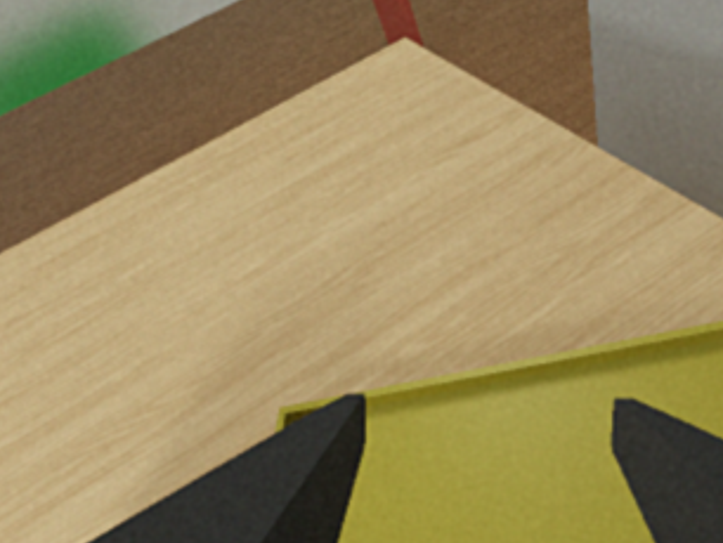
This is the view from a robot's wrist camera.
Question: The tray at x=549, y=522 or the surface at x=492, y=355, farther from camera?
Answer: the surface at x=492, y=355

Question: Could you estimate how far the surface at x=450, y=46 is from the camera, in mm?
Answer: 2401mm

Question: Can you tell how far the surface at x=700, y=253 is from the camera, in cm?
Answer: 28.3cm

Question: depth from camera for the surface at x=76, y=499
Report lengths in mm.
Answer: 354mm

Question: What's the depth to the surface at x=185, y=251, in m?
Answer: 0.495m

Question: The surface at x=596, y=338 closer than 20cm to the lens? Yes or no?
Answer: no

